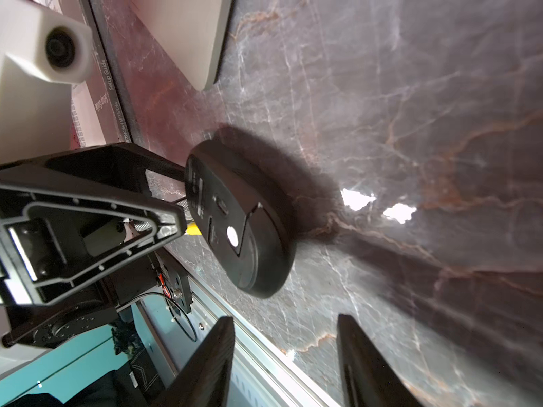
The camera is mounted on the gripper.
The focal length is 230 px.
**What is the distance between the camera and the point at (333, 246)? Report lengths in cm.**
11.4 cm

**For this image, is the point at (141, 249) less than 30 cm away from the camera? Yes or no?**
yes

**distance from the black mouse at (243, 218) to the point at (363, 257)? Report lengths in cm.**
5.8 cm

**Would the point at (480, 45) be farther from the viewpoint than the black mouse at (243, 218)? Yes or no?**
no

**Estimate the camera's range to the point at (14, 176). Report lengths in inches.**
4.4 in

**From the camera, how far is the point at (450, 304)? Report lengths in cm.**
8.3 cm

